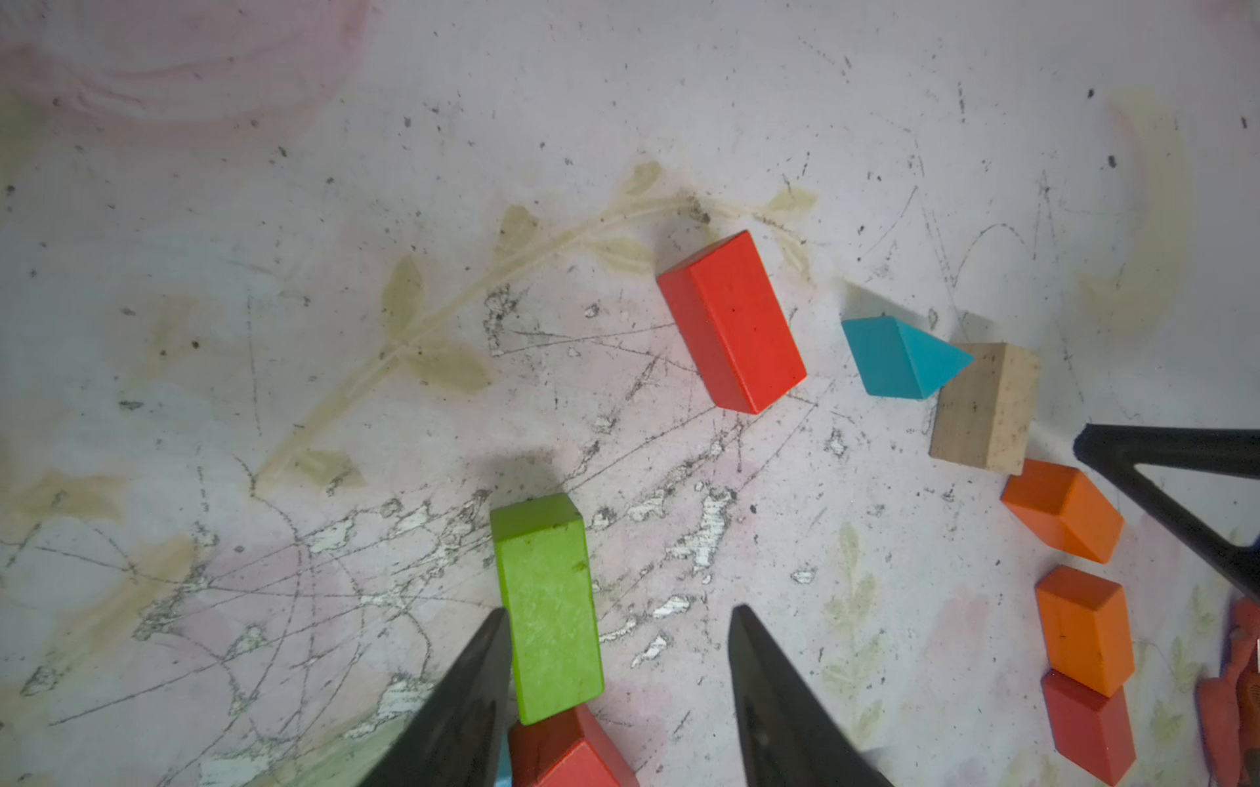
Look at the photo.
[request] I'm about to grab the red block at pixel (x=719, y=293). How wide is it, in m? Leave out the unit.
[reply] 0.038
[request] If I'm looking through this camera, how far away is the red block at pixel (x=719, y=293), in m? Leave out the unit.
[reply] 0.161
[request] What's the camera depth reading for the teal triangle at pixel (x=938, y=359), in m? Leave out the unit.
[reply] 0.201
